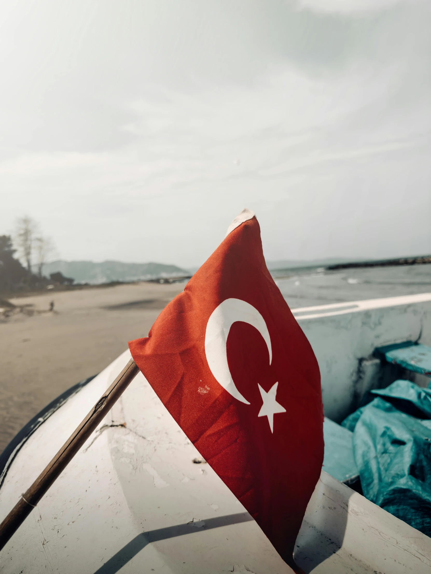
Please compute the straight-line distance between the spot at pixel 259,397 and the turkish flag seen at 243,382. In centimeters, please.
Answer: 3.2cm
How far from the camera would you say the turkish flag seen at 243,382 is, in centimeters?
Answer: It's 43.6cm away.
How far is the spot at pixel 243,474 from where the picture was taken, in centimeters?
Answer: I'd estimate 39.4cm.
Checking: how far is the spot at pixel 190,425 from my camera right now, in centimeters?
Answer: Depth: 40.8cm.
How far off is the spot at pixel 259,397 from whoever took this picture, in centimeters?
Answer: Roughly 44.6cm.
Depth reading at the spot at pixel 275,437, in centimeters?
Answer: I'd estimate 44.1cm.
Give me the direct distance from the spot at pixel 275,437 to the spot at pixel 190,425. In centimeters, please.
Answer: About 11.8cm, straight-line.
